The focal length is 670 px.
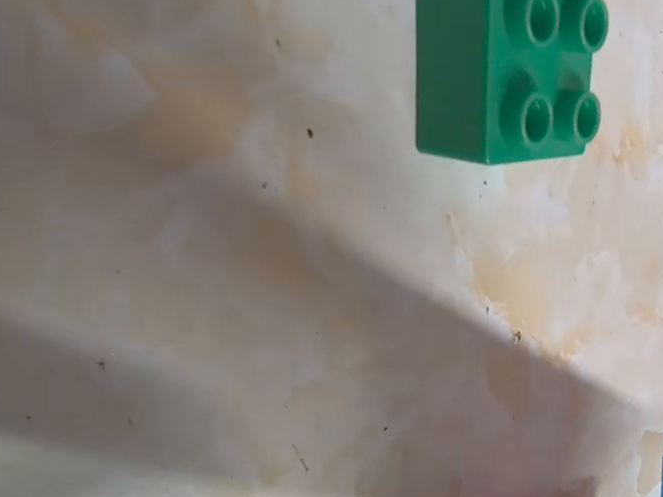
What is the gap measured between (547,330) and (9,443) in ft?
0.393

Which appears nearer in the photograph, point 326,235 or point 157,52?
point 157,52

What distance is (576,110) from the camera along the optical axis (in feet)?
0.405

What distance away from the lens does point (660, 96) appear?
18.4 cm

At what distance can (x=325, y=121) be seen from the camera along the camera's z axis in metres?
0.120

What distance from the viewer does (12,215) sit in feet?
0.319

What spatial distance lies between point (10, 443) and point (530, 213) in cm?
10.9

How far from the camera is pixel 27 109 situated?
3.79 inches

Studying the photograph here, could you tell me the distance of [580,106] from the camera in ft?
0.421

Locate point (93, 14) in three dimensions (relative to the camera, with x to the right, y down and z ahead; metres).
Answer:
(-0.027, -0.026, 0.099)

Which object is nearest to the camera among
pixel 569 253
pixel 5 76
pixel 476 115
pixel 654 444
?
pixel 5 76

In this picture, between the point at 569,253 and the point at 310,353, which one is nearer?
the point at 310,353

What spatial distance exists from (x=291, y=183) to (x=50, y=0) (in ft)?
0.125

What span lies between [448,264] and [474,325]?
0.018 meters

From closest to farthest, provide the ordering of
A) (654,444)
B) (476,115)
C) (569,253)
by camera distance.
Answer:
1. (476,115)
2. (569,253)
3. (654,444)

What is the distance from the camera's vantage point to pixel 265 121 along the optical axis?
114 mm

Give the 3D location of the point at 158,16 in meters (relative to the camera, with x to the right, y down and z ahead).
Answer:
(-0.020, -0.028, 0.103)

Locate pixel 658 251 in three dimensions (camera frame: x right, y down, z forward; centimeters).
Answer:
(10.5, -0.1, 20.1)

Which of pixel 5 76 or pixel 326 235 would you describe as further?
pixel 326 235

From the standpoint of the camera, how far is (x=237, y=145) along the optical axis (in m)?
0.112

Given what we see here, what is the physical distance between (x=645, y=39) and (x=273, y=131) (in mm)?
115

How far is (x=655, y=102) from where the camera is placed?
18.3cm
